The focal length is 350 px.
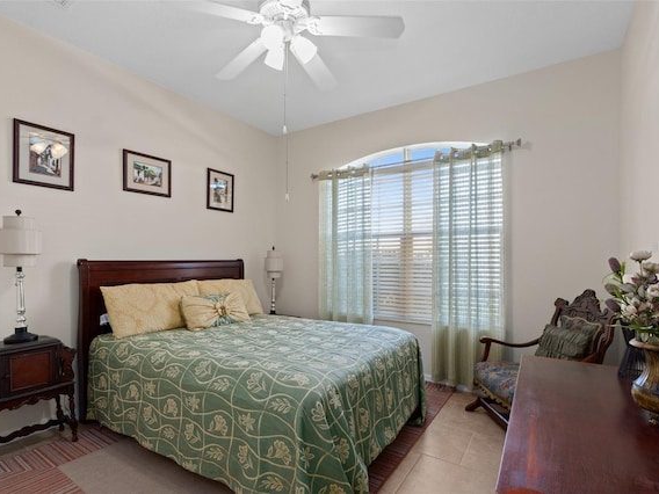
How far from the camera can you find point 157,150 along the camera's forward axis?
3.45m

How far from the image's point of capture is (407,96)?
3758mm

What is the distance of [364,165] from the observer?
414cm

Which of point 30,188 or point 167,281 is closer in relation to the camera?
point 30,188

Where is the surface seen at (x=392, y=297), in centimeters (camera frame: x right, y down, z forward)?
(73, 59, 405)

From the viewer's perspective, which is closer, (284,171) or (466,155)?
(466,155)

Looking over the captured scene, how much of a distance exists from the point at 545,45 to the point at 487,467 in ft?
10.5

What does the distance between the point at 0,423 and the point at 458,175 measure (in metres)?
4.30

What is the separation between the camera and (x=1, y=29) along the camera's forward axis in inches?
96.2

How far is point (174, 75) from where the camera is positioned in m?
3.27

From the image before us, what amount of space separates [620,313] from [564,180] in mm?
2338

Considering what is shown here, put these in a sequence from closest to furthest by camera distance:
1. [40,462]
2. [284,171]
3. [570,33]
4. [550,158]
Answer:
1. [40,462]
2. [570,33]
3. [550,158]
4. [284,171]

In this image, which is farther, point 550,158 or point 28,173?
point 550,158

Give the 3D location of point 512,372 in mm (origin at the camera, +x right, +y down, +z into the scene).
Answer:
(1421, 980, 2732)

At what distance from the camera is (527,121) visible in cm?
328

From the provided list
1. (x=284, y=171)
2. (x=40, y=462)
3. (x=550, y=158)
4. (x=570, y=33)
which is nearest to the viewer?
(x=40, y=462)

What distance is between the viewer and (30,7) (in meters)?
2.37

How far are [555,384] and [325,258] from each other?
3.12 metres

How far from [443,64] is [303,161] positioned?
2.16 m

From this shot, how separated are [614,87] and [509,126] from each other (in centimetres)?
79

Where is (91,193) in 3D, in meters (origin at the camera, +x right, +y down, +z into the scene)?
(-2.06, -0.47, 2.94)

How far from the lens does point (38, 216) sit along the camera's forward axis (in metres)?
2.61

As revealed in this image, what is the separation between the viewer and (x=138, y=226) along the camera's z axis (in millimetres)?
3288
